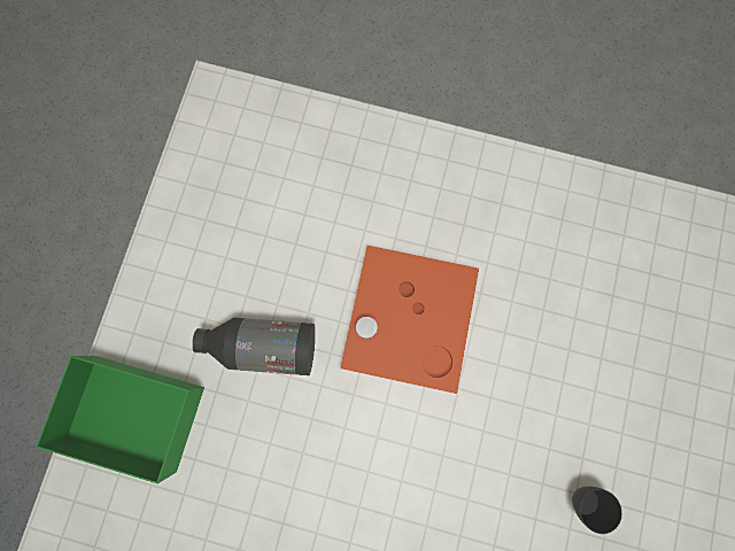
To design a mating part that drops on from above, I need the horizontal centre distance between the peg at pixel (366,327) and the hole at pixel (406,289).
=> 7.1 centimetres
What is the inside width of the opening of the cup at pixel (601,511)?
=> 4.6 centimetres
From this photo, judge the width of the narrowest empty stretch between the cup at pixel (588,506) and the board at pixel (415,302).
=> 18.0 centimetres
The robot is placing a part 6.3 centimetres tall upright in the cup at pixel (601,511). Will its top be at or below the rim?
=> No
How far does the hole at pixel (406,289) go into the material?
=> 1.3 centimetres
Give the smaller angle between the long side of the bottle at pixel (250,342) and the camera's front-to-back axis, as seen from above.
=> 87 deg
